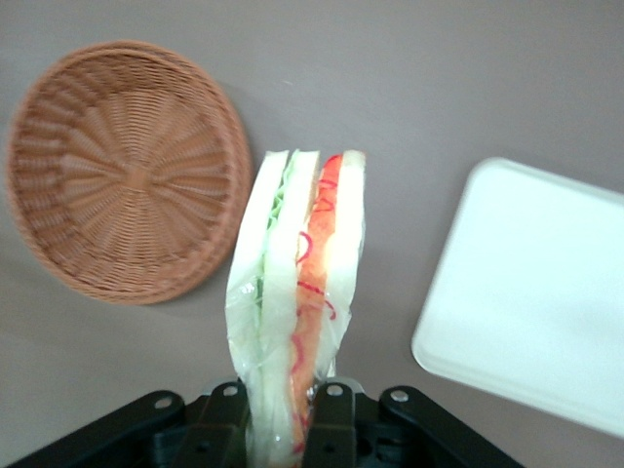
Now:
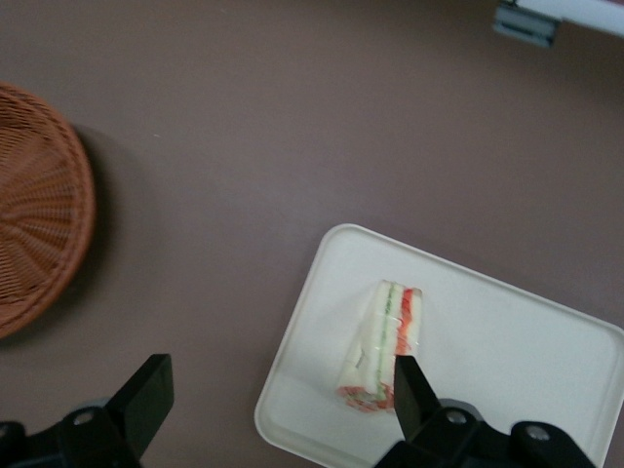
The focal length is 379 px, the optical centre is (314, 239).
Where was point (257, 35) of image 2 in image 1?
out of view
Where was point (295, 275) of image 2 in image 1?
[441, 215]
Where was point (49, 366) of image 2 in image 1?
[214, 314]
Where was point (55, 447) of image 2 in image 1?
on the gripper
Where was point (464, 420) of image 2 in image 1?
on the gripper
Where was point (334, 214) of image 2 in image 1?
[479, 150]
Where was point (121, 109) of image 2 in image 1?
[248, 57]
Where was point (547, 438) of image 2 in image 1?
on the gripper
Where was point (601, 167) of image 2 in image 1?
out of view
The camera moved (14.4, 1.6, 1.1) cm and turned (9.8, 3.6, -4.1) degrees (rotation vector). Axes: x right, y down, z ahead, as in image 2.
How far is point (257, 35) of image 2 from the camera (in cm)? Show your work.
In image 1: out of view, so can't triangulate
Estimated depth ≈ 47.5 cm
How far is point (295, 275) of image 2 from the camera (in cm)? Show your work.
In image 1: (441, 215)
Lens distortion: small
With the camera's turn undone = (441, 215) rotated by (-9.8, -3.6, 4.1) degrees = (415, 288)
Parallax in x = 415 - 295 = 120 px
Pixels from centre = 415 - 314 = 101 px
Depth = (focal length × move right - pixels from centre × move ahead) / parallax = (379 × 14.4 - 101 × 1.1) / 120 = (5457.6 - 111.1) / 120 = 5346.5 / 120 = 44.6 cm
